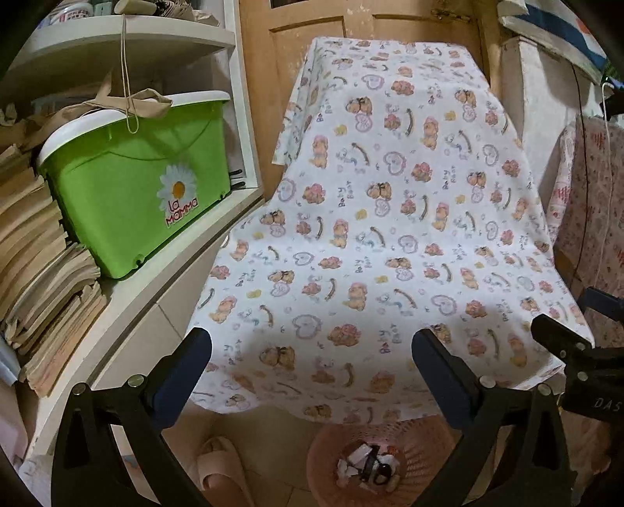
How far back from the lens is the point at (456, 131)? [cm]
Roughly 26.5 centimetres from the viewpoint.
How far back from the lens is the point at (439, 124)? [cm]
Roughly 26.7 centimetres from the viewpoint.
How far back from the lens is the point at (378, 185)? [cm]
Roughly 33.4 centimetres from the viewpoint.
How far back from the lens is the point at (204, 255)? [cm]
Roughly 44.6 centimetres from the viewpoint.
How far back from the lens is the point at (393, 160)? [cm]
Roughly 31.1 centimetres from the viewpoint.
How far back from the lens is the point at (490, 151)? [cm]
Roughly 26.5 centimetres from the viewpoint.
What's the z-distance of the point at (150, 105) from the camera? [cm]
I'd say 23.5 centimetres.
